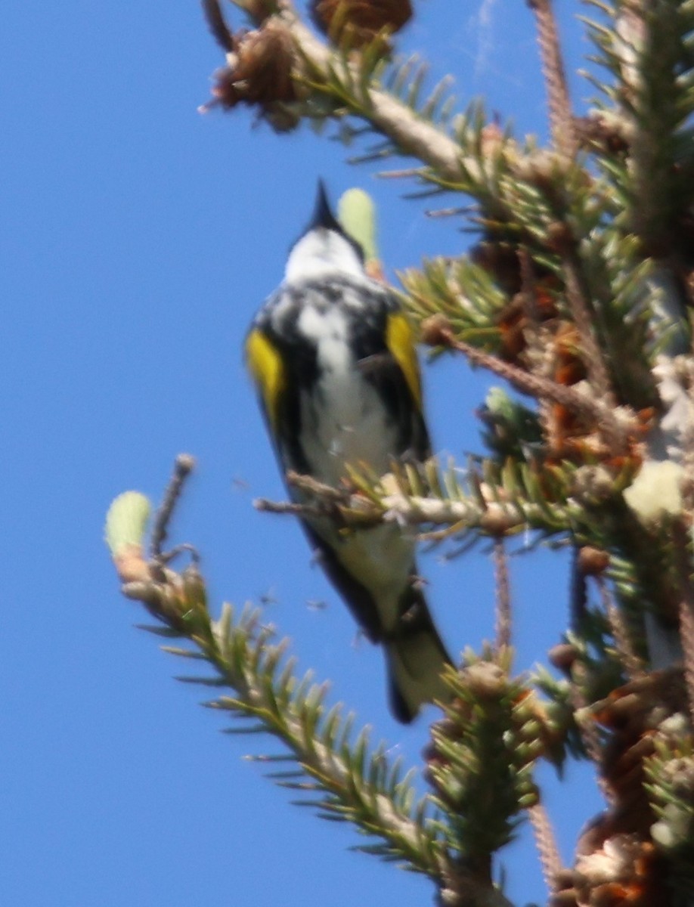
- Give the true size of the bird located at (346, 423) along its longest axis. (in centimeters) A rough figure will do.
- The physical length of the bird located at (346, 423) comes to roughly 13 cm.
- What's the distance from my viewpoint to the bird located at (346, 423) in centimeters? A rough figure will do.
- The image puts the bird located at (346, 423) at a depth of 48 cm.
